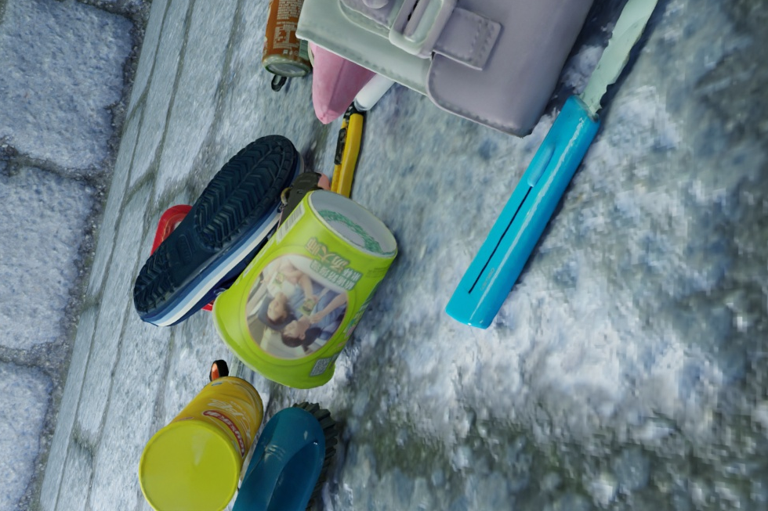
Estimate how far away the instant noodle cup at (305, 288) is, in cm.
55.0
